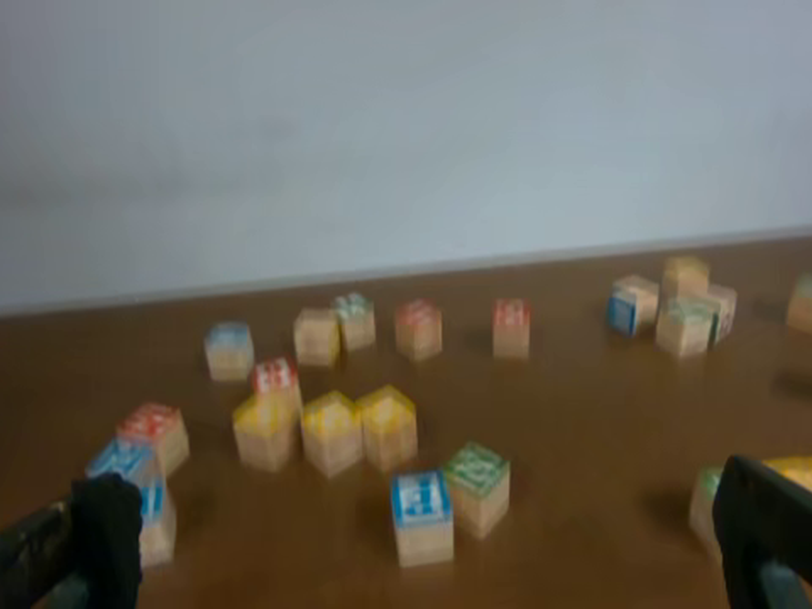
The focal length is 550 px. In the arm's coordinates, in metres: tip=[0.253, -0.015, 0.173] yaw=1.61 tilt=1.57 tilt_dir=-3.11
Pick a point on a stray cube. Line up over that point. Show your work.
Stray cube: at (418, 489)
Where the gripper would land: below the image
Gap right in the image ≈ -0.002 m
Gap up in the image ≈ 0.157 m
Image right, in the arm's axes = (cos(yaw), sin(yaw)) = (cos(1.61), sin(1.61)) = (-0.039, 0.999)
Image up, in the arm's axes = (-sin(yaw), cos(yaw)) = (-0.999, -0.039)
Move = gap right × image right + gap up × image up = -0.002 × (-0.039, 0.999) + 0.157 × (-0.999, -0.039) = (-0.157, -0.008) m
Target = tip + move = (0.253, -0.015) + (-0.157, -0.008) = (0.096, -0.023) m
Distance to move = √((-0.157)² + (-0.008)²) = 0.157 m
Lined up before the move (within 0.02 m)? 0.157 ≥ 0.02, so no
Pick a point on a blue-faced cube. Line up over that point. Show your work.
Blue-faced cube: at (230, 352)
Where the gripper would land: below the image
Gap right in the image ≈ -0.156 m
Gap up in the image ≈ 0.323 m
Image right, in the arm's axes = (cos(yaw), sin(yaw)) = (cos(1.61), sin(1.61)) = (-0.039, 0.999)
Image up, in the arm's axes = (-sin(yaw), cos(yaw)) = (-0.999, -0.039)
Move = gap right × image right + gap up × image up = -0.156 × (-0.039, 0.999) + 0.323 × (-0.999, -0.039) = (-0.317, -0.168) m
Target = tip + move = (0.253, -0.015) + (-0.317, -0.168) = (-0.064, -0.183) m
Distance to move = √((-0.317)² + (-0.168)²) = 0.359 m
Lined up before the move (within 0.02 m)? 0.359 ≥ 0.02, so no
